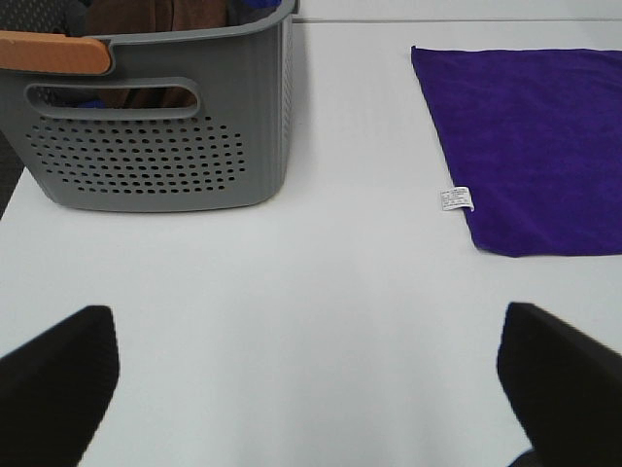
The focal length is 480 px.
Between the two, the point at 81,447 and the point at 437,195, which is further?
the point at 437,195

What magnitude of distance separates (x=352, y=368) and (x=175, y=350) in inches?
5.33

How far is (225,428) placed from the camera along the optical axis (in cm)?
33.3

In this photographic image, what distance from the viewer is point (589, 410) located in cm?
8.8

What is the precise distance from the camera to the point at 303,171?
19.35 inches

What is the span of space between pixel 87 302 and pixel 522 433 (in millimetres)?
342

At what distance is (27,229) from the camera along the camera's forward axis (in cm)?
43.6

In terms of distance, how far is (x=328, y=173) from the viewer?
1.610ft

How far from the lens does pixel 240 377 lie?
357mm

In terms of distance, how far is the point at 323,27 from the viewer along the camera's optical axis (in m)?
0.669

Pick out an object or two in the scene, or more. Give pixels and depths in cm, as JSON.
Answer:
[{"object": "orange-brown grip", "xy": [49, 51], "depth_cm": 29.7}]

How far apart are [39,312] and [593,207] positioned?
0.505m

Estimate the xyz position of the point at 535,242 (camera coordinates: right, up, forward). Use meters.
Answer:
(0.207, -0.028, 0.441)

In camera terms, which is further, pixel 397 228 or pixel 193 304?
pixel 397 228

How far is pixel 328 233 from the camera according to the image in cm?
44.3

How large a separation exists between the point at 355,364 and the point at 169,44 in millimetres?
260

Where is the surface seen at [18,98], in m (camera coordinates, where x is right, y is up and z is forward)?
(-0.201, 0.078, 0.335)
